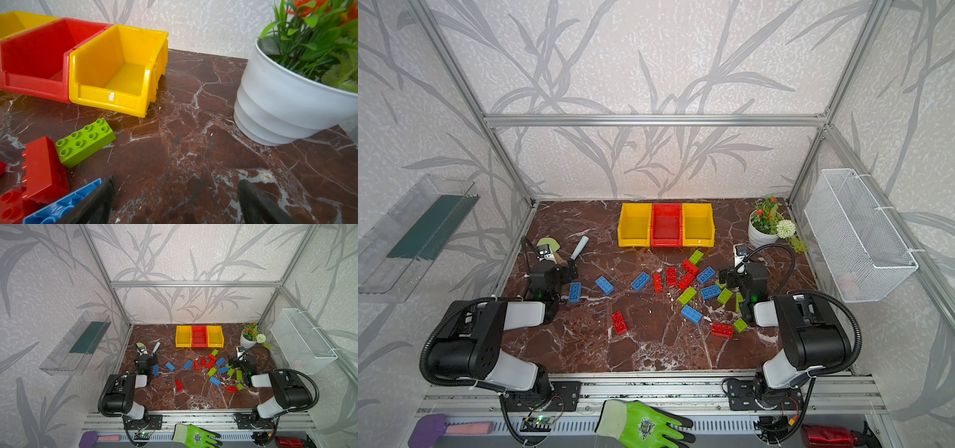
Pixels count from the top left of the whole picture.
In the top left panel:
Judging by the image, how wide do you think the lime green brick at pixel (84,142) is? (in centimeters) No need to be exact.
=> 4
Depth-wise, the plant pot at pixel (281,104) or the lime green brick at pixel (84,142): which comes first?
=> plant pot
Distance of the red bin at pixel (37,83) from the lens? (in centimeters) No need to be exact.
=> 20
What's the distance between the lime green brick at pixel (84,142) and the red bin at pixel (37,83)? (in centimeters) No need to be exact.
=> 13
